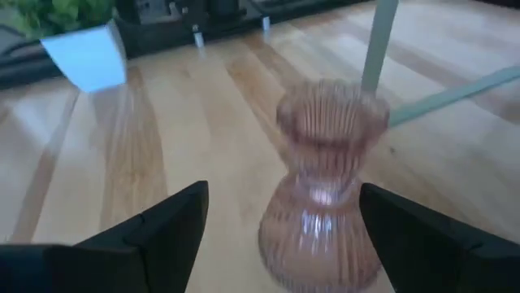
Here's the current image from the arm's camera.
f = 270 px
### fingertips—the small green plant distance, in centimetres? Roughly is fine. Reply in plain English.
Distance is 30 cm.

